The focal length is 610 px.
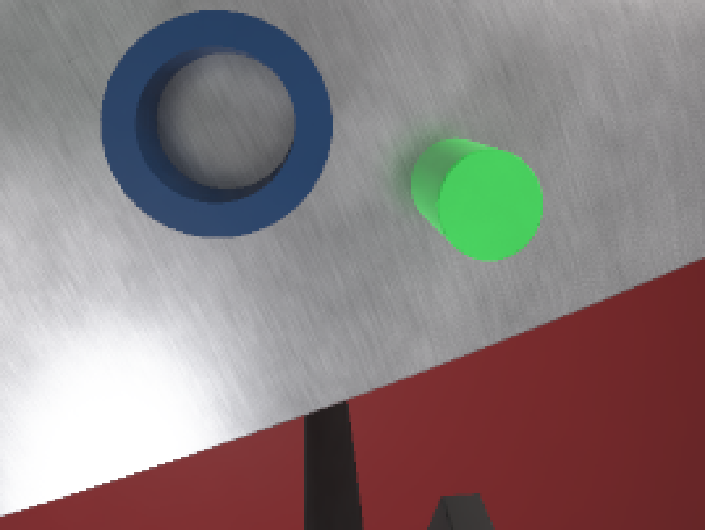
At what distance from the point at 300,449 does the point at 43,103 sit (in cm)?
126.4

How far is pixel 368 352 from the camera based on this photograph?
1.213 feet

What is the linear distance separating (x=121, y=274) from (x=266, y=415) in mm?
126

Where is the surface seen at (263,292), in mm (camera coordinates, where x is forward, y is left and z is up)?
(354, 52, -16)

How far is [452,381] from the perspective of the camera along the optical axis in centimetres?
143.3

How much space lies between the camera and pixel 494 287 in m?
0.365

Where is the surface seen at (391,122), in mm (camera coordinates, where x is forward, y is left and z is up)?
(335, -24, 78)

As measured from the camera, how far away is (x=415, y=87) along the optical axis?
13.05 inches

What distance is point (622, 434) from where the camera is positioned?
1518 mm

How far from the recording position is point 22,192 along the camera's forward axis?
0.324m

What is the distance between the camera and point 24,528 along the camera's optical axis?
1461 millimetres

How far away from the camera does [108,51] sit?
310 millimetres
